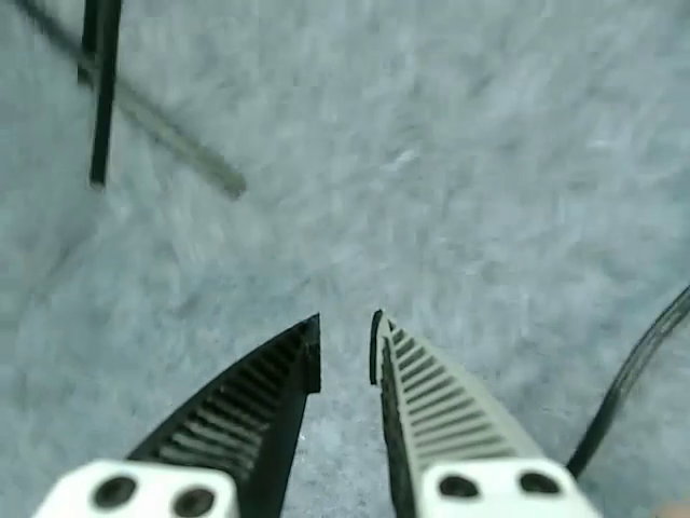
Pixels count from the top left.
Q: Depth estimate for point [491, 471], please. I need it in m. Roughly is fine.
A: 0.07 metres.
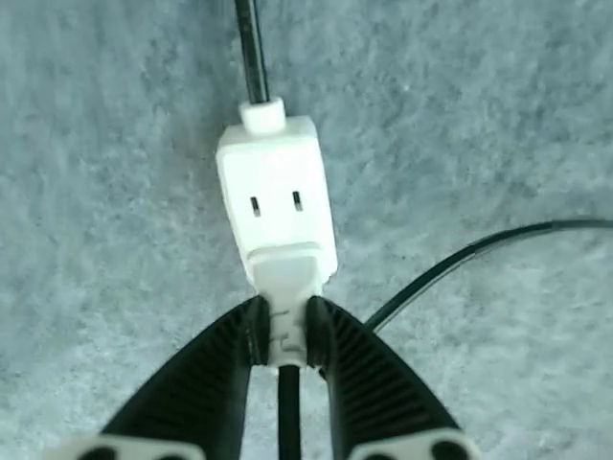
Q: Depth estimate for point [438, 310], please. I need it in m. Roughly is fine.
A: 0.12 metres.
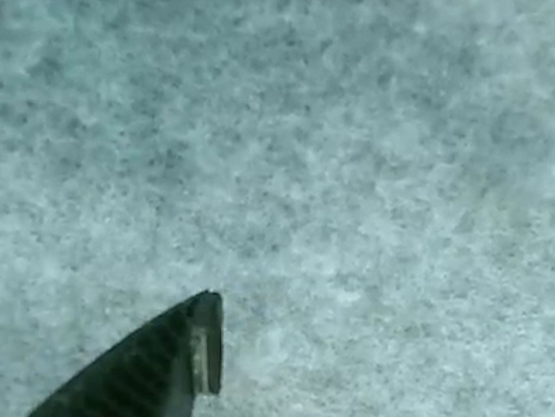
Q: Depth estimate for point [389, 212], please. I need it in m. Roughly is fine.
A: 0.14 metres.
